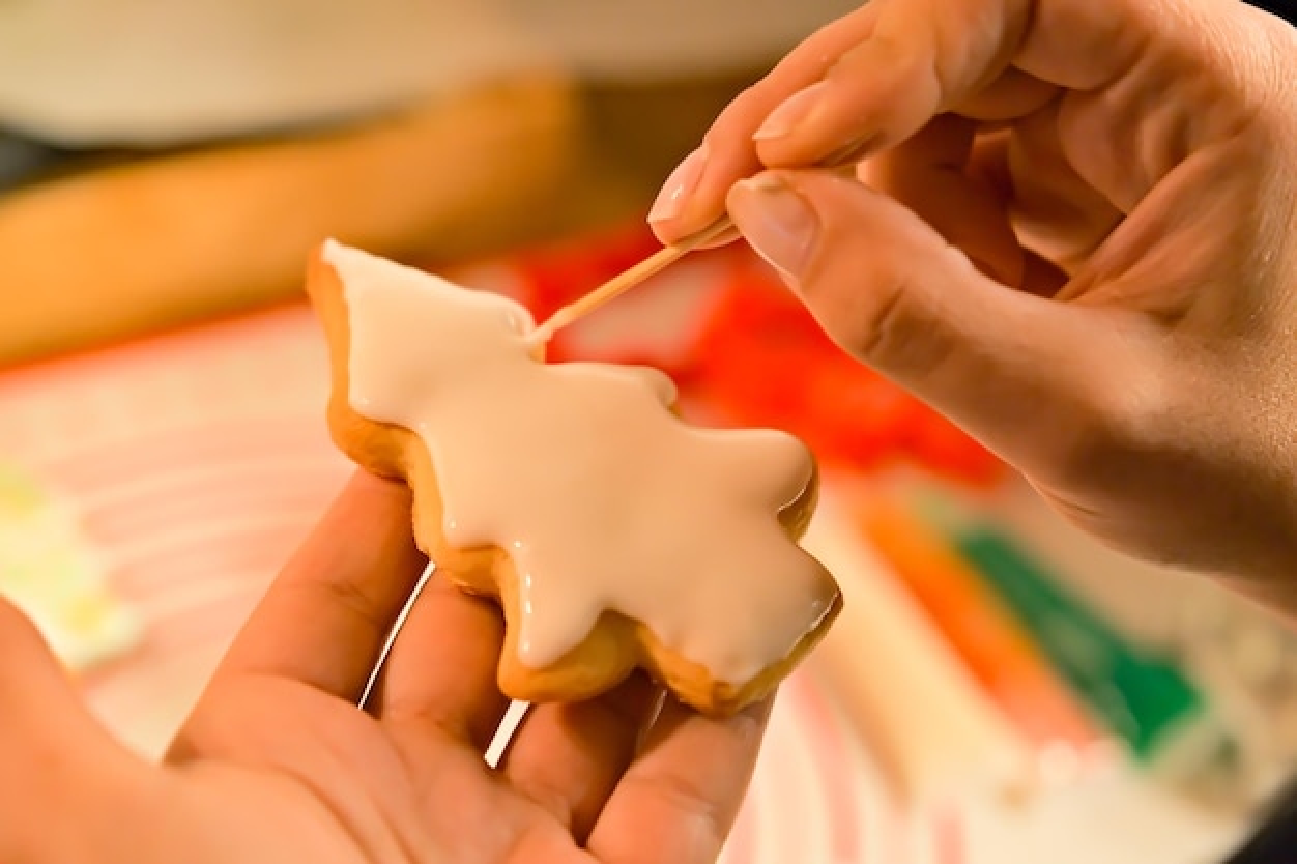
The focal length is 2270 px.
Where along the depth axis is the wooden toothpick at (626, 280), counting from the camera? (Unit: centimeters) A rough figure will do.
Approx. 31 cm.
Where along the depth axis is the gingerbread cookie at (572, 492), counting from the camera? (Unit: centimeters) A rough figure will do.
Approx. 29 cm.
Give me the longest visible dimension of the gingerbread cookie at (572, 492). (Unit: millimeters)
Approx. 80 mm.
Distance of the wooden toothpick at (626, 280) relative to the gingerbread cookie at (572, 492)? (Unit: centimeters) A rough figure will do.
Approx. 3 cm.
